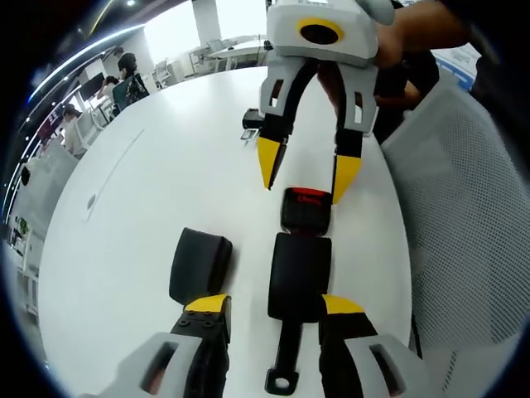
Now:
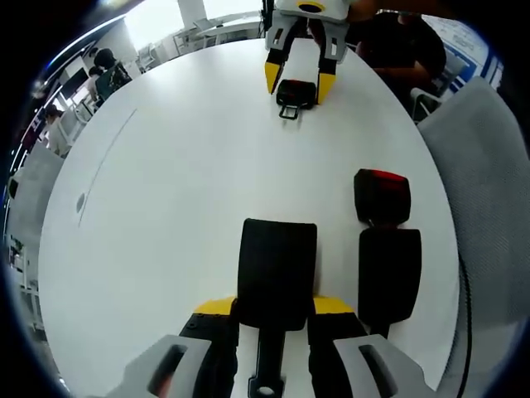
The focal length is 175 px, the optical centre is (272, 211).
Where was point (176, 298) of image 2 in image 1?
[148, 273]
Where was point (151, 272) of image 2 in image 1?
[135, 254]
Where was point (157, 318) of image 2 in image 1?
[132, 289]
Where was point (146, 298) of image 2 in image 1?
[128, 273]
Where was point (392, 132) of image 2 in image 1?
hidden
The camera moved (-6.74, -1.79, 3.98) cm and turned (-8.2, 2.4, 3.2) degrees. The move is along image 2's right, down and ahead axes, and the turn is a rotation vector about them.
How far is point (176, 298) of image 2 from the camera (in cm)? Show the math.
In image 1: (148, 273)
Lens distortion: too large to triangulate
Depth ≈ 12.8 cm
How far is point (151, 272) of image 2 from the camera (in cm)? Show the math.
In image 1: (135, 254)
Lens distortion: too large to triangulate
Depth ≈ 13.7 cm
